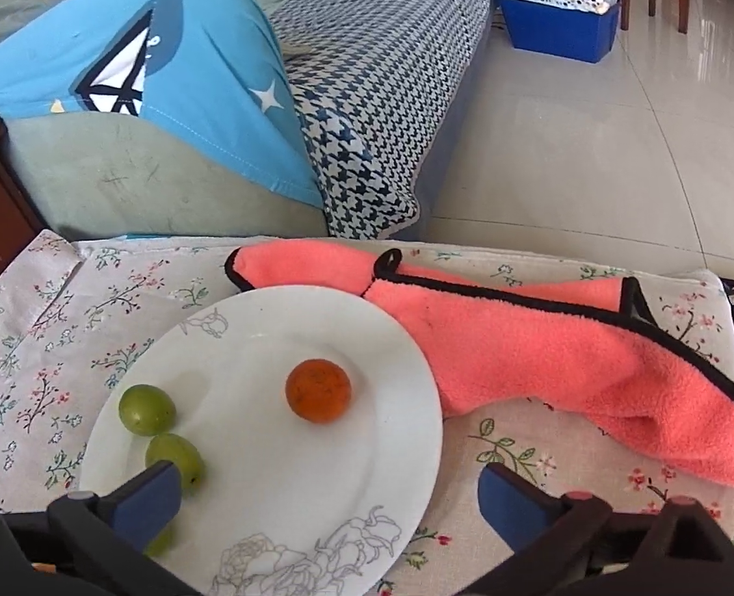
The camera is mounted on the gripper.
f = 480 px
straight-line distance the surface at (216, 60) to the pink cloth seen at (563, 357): 275 mm
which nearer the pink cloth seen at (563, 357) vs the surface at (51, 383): the pink cloth seen at (563, 357)
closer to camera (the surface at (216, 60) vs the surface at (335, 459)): the surface at (335, 459)
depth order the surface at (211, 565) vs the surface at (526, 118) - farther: the surface at (526, 118)
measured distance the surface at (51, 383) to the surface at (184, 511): 181 mm
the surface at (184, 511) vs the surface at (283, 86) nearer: the surface at (184, 511)
